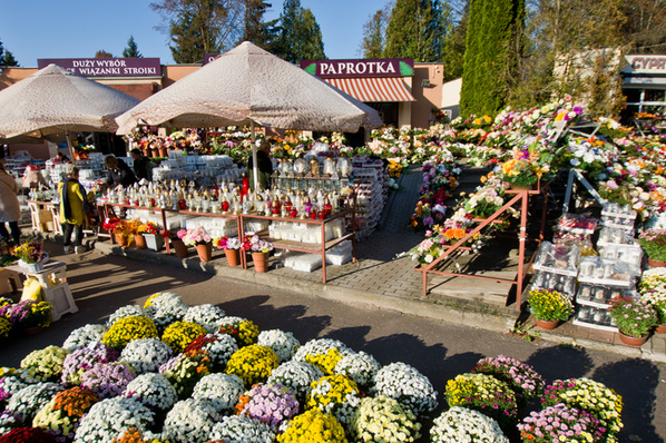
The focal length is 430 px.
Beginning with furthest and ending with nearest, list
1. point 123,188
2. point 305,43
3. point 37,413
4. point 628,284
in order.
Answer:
point 305,43, point 123,188, point 628,284, point 37,413

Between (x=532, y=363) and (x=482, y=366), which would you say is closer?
(x=482, y=366)

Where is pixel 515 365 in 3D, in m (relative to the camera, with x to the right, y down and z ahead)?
(1.43, 1.15, 3.42)

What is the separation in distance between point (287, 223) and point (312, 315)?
2005mm

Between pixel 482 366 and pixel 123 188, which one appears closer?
pixel 482 366

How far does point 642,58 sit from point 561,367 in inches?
725

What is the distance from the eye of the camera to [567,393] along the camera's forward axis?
3.06 metres

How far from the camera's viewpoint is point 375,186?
9457 millimetres

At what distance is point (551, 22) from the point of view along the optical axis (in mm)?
14907

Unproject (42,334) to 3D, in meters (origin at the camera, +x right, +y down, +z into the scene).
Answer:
(-3.66, 1.42, 5.07)

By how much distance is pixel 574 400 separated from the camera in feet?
9.81

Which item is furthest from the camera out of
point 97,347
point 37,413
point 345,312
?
point 345,312

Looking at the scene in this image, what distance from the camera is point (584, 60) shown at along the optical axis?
44.3 feet

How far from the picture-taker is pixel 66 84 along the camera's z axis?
304 inches

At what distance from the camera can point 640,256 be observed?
229 inches

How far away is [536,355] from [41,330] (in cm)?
580

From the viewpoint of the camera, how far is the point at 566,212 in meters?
6.61

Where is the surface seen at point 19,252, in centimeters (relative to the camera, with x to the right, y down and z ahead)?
(-426, 42, 551)

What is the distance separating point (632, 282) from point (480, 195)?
6.12 feet

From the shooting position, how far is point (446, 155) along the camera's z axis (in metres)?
11.8

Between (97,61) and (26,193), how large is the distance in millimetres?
11573

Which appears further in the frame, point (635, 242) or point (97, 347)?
point (635, 242)

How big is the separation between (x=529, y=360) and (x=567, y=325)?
2.97ft
